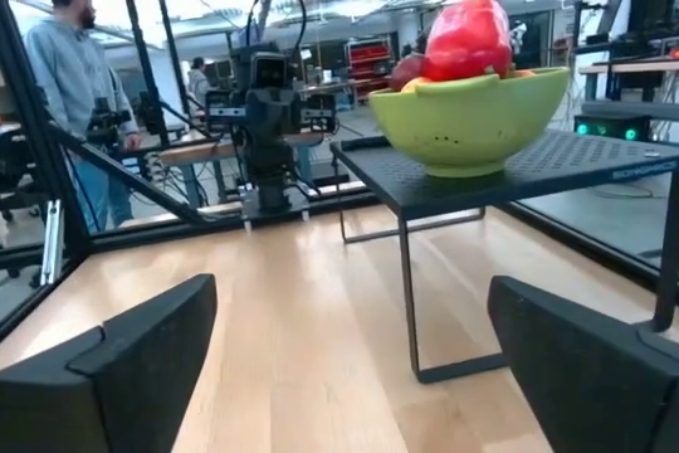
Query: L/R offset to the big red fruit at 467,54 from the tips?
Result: Right: 3.4 inches
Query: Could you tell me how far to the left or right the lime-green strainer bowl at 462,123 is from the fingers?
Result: Right: 3.3 inches
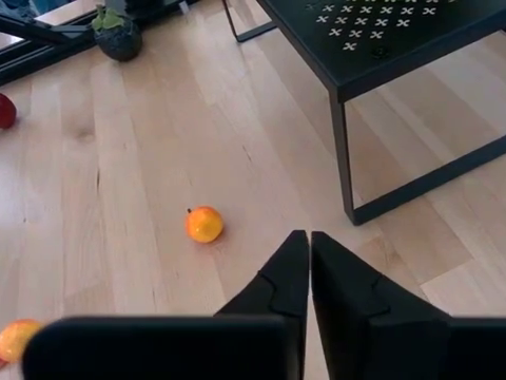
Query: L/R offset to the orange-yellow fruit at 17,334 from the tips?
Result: Left: 8.7 inches
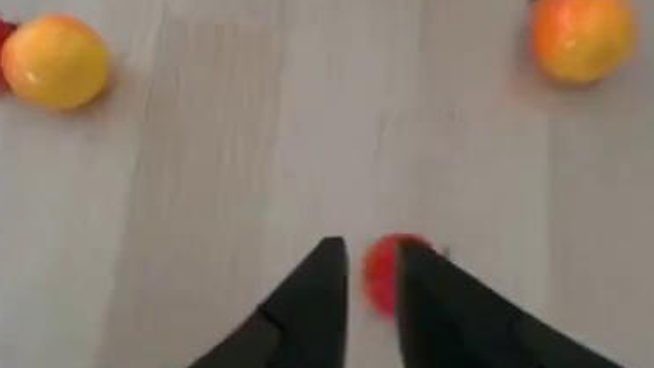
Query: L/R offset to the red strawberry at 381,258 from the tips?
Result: Right: 0.3 inches
